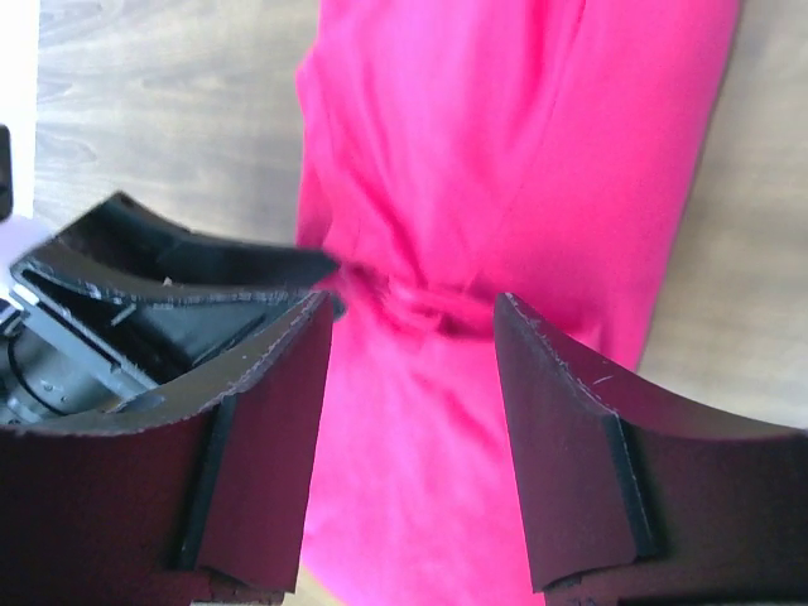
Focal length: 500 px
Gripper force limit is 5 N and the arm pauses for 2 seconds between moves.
### Is 0.06 m more than the distance from the fingertips to the fabric at 410,309?
Nope

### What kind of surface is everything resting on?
It is a light surface with a wood-grain look.

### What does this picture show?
A wrist or gripper camera looks down past dark gripper fingers at a bright pink cloth, with another black gripper touching the cloth from the left.

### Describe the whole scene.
A bright pink piece of cloth lies wrinkled across a pale wood-grain surface. Two dark fingers of the camera's own gripper reach in from the bottom corners, and a second black gripper comes in from the left, with its tips at a fold in the cloth.

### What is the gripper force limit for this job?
5 N

